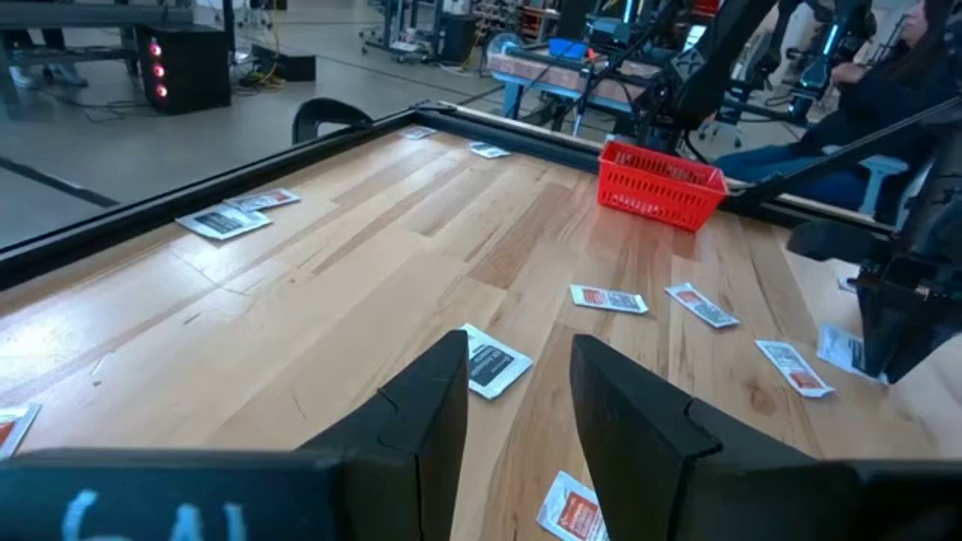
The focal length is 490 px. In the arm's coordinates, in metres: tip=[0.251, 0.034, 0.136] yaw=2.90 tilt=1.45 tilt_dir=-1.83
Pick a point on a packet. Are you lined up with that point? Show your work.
Packet: at (492, 365)
Spot straight below the gripper: below the picture
Error right in the picture: about 0.019 m
Error up in the picture: about 0.171 m
Picture right, in the arm's axes = (cos(yaw), sin(yaw)) = (cos(2.90), sin(2.90)) = (-0.971, 0.239)
Picture up, in the arm's axes = (-sin(yaw), cos(yaw)) = (-0.239, -0.971)
Move = error right * picture right + error up * picture up = 0.019 * (-0.971, 0.239) + 0.171 * (-0.239, -0.971) = (-0.059, -0.162) m
Goal = tip + move = (0.251, 0.034) + (-0.059, -0.162) = (0.192, -0.128) m
Length of the move = sqrt((-0.059)^2 + (-0.162)^2) = 0.172 m
Lined up (within 0.02 m)? 0.172 >= 0.02, so no
